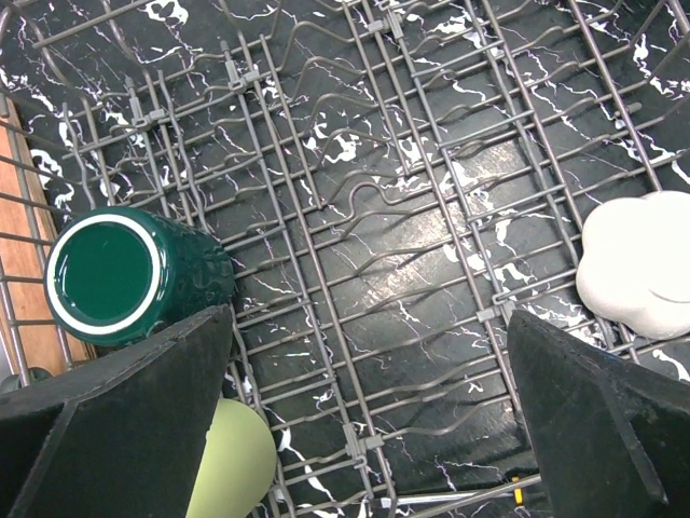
Prompt: If one sentence says the dark green mug near x=140, y=270 is not left of centre and another says the dark green mug near x=140, y=270 is not right of centre, which sentence is correct, the second or the first?
A) the first B) the second
Response: B

Prompt: If a spotlight crossed the photo starting at the left edge, would it light the pale yellow-green mug near x=236, y=472 after or before lighting the centre?
A) before B) after
Response: A

